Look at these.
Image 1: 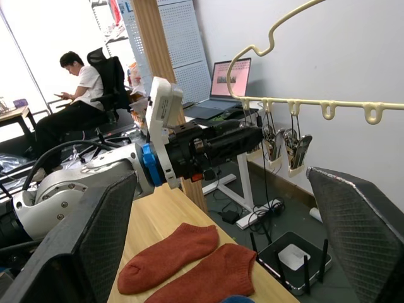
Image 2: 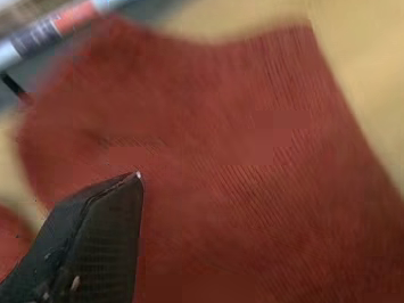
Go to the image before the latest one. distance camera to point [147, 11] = 0.479 metres
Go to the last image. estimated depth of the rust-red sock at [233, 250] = 0.111 metres
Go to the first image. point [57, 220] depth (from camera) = 0.244 metres
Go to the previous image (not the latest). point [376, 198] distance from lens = 0.070 metres
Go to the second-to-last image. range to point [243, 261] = 0.388 metres
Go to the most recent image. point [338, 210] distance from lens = 0.111 metres
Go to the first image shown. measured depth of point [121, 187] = 0.089 metres
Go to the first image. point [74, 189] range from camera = 0.245 metres
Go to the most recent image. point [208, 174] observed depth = 0.124 metres
